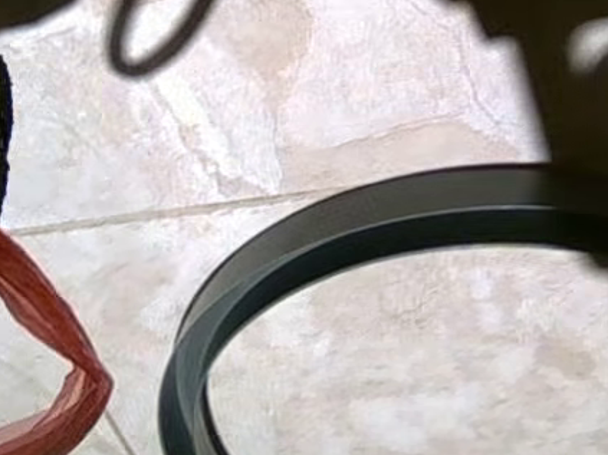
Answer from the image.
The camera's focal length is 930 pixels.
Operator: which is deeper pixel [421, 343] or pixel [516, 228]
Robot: pixel [421, 343]
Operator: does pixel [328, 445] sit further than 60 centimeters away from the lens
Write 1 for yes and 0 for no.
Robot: 0
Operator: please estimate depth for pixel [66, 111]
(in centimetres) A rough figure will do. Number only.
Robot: 29
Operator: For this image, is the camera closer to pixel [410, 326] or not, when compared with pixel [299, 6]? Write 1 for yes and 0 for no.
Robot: 0
